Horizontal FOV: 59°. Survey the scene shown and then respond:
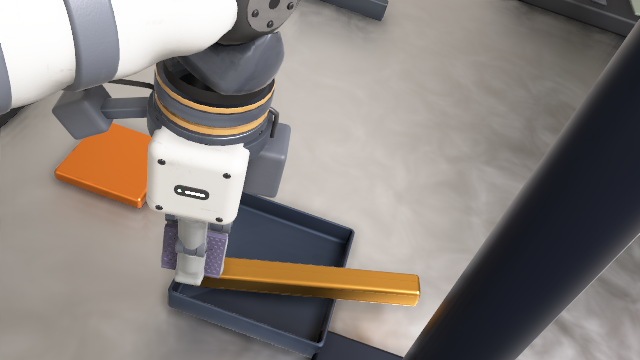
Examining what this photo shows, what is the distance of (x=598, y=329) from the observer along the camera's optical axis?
0.550 meters

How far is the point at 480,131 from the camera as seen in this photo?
2.411ft

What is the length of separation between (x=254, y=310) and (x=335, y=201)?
0.521ft

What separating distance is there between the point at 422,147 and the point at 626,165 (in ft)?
1.604

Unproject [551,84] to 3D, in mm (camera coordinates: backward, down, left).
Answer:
(-864, -145, -350)

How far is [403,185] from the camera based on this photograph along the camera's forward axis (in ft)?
2.062

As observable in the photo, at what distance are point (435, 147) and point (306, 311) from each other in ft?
0.970

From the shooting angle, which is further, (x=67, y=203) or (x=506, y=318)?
(x=67, y=203)

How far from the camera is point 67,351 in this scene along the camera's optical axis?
418mm

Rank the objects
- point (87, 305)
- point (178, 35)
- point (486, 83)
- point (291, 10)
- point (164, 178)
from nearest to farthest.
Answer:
point (178, 35)
point (291, 10)
point (164, 178)
point (87, 305)
point (486, 83)

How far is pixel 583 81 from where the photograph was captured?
89.5 cm

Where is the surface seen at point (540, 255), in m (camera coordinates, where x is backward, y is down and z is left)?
(-0.235, 0.031, -0.091)

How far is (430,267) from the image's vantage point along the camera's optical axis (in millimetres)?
555

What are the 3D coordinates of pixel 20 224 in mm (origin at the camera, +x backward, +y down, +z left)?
(-483, 38, 253)

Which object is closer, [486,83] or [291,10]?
[291,10]

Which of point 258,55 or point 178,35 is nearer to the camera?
point 178,35

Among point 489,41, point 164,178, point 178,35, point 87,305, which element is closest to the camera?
point 178,35

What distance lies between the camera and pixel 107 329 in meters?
0.437

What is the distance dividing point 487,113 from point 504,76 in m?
0.114

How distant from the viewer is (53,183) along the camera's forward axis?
52.0 cm

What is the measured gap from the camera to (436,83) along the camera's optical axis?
791mm

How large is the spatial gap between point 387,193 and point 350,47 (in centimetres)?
27.9

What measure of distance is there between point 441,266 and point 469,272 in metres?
0.284
